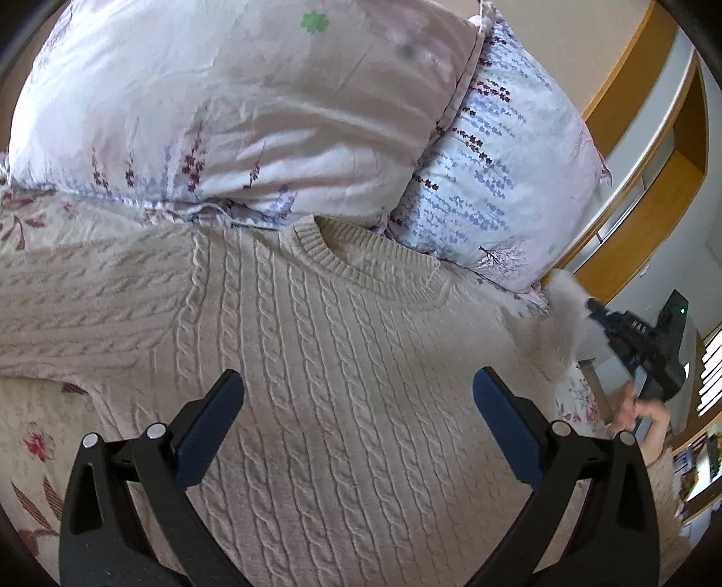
Give a pixel on the sweater, and its distance along the optical axis in inches. Not visible? Then just say "N/A".
[343, 370], 8 in

Along the viewing direction, how far away is the surface at [479, 162]? Round it.
Roughly 12 in from the viewpoint.

What is the depth value of the surface at [270, 366]? Round it.
Roughly 7 in.

